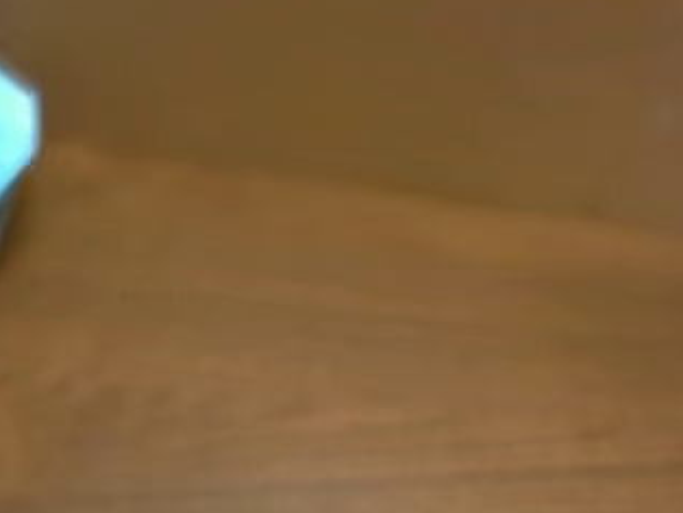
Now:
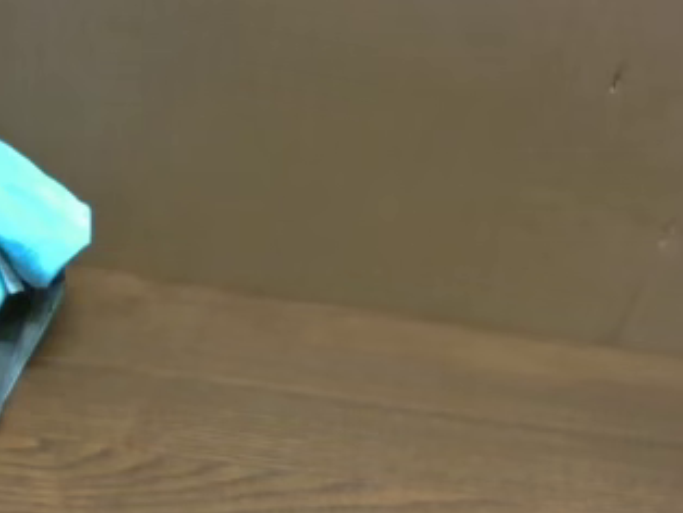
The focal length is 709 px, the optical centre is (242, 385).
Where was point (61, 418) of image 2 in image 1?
[18, 345]
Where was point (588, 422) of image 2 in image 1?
[553, 318]
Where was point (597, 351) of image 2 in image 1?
[577, 225]
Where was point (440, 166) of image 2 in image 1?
[423, 28]
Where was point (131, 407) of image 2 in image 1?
[89, 326]
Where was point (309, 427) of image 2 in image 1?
[269, 340]
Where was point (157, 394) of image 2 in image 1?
[116, 308]
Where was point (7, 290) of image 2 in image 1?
out of view
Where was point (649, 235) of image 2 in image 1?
[647, 103]
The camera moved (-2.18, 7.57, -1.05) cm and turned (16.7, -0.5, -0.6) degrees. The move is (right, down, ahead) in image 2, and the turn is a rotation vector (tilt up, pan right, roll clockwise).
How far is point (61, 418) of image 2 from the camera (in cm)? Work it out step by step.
In image 1: (18, 345)
Lens distortion: small
With the camera's turn undone = (18, 345) rotated by (-16.7, 0.5, 0.6) degrees = (18, 552)
Disparity in y = 552 - 418 = 134 px
Pixels from centre = 552 - 385 = 167 px
Depth = (focal length * move down - pixels from centre * move ahead) / disparity = (709 * 7.57 - 167 * (-1.05)) / 134 = (5367.13 - (-175.35)) / 134 = 5542.48 / 134 = 41.4 cm
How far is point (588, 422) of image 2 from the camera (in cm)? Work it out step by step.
In image 1: (553, 318)
Lens distortion: small
With the camera's turn undone = (553, 318) rotated by (-16.7, 0.5, 0.6) degrees = (565, 530)
Disparity in y = 530 - 422 = 108 px
Pixels from centre = 530 - 385 = 145 px
Depth = (focal length * move down - pixels from centre * move ahead) / disparity = (709 * 7.57 - 145 * (-1.05)) / 108 = (5367.13 - (-152.25)) / 108 = 5519.38 / 108 = 51.1 cm
